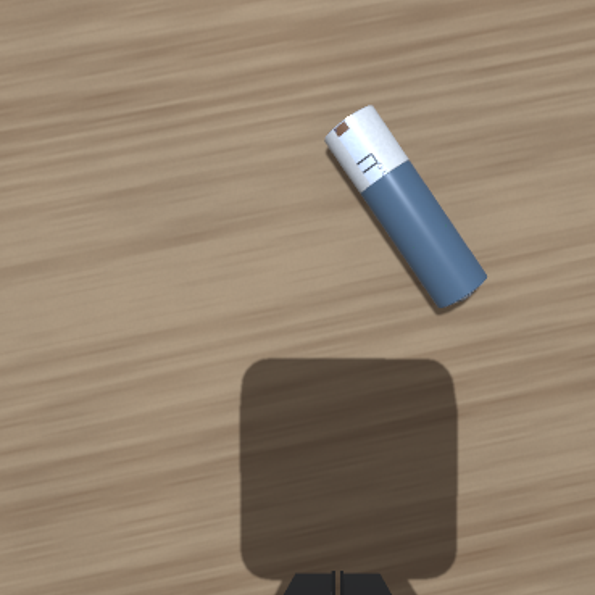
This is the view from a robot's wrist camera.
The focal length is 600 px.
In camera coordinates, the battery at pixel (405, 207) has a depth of 13.7 cm.
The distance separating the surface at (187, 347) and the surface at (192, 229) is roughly 3.0 cm.
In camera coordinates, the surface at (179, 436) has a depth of 15.7 cm.
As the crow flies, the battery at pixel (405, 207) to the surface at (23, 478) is 11.8 cm.
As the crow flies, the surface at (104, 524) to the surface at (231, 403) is 4.5 cm.
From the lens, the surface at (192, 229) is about 15.4 cm away.
